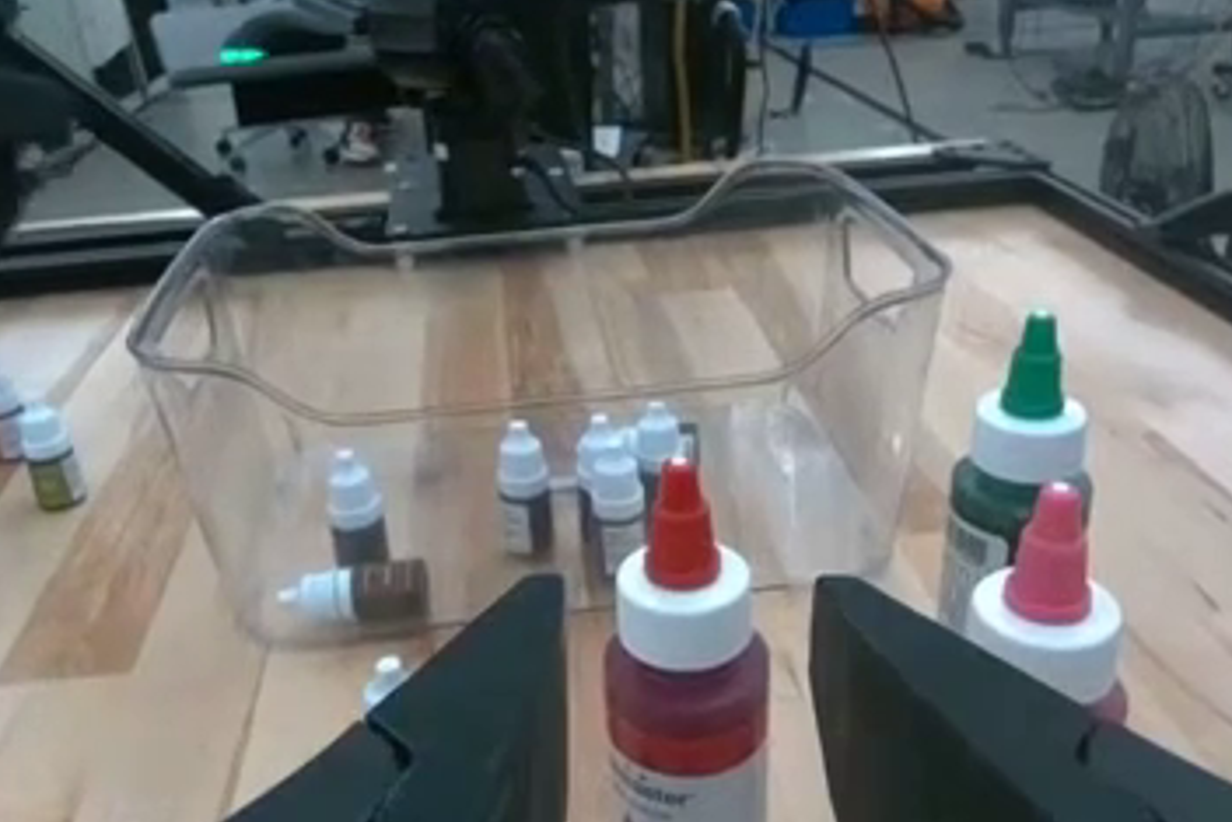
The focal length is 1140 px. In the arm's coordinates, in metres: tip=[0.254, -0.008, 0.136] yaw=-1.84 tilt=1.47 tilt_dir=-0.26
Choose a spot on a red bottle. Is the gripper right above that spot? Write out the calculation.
Red bottle: at (680, 732)
Going straight down, the gripper lands: below the picture
Offset right in the picture ≈ 0.008 m
Offset up in the picture ≈ 0.085 m
Picture right, in the arm's axes = (cos(yaw), sin(yaw)) = (cos(-1.84), sin(-1.84)) = (-0.266, -0.964)
Picture up, in the arm's axes = (-sin(yaw), cos(yaw)) = (0.964, -0.266)
Move = offset right × picture right + offset up × picture up = 0.008 × (-0.266, -0.964) + 0.085 × (0.964, -0.266) = (0.080, -0.030) m
New position = tip + move = (0.254, -0.008) + (0.080, -0.030) = (0.334, -0.038) m
Distance to move = √(0.080² + (-0.030)²) = 0.085 m
Lined up (within 0.02 m)? 0.085 ≥ 0.02, so no
